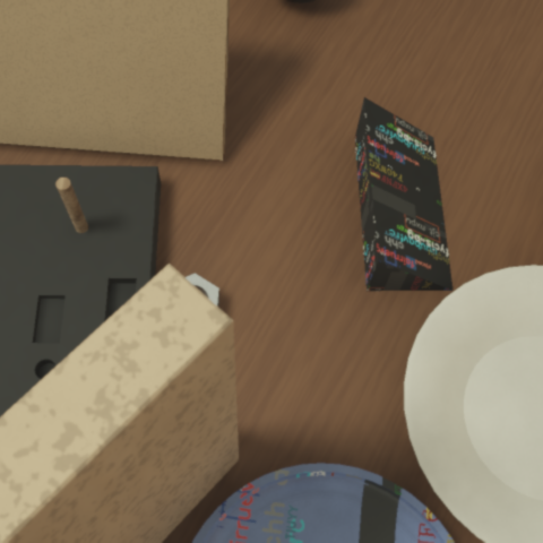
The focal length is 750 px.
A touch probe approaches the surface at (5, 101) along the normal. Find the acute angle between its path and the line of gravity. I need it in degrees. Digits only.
56
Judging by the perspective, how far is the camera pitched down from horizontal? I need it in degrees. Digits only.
66
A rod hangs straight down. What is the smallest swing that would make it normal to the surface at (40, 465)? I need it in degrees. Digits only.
0
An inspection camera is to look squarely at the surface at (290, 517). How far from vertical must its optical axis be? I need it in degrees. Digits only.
0
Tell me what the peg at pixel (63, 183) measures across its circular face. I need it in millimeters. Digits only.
7
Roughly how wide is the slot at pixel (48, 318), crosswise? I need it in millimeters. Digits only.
13
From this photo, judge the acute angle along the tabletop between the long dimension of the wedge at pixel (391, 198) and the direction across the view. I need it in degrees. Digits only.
89
